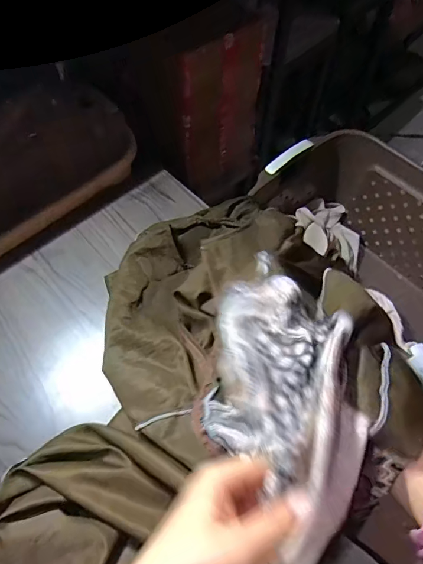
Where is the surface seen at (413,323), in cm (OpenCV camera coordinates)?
(49.6, 10.2, 101.0)

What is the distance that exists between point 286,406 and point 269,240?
1.053ft

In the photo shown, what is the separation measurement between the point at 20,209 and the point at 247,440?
694 millimetres

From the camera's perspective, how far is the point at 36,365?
0.612 meters

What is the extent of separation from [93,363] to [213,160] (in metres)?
0.523

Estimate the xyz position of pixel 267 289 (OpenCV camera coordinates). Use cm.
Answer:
(6.1, 0.8, 44.4)

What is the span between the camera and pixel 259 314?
0.428 meters

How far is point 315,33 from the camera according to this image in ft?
3.624

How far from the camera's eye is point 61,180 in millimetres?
858

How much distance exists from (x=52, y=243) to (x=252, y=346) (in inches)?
18.33

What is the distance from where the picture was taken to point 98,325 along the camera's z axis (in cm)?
64.5

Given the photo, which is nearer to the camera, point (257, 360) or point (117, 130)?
point (257, 360)

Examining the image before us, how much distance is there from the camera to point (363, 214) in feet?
3.237

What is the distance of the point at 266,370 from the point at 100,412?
0.941 ft

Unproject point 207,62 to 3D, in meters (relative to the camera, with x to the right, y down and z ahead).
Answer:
(-0.008, -0.388, 0.726)

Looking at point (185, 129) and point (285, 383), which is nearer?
point (285, 383)

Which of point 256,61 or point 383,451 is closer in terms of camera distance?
point 383,451

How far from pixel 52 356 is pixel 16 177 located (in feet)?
1.432

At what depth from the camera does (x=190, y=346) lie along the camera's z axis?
1.874ft

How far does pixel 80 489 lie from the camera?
1.476 ft

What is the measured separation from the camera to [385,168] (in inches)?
35.11

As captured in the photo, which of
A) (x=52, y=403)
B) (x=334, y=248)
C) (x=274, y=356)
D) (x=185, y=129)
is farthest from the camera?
(x=334, y=248)

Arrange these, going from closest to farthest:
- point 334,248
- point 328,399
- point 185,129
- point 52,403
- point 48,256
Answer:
point 328,399 → point 52,403 → point 48,256 → point 185,129 → point 334,248
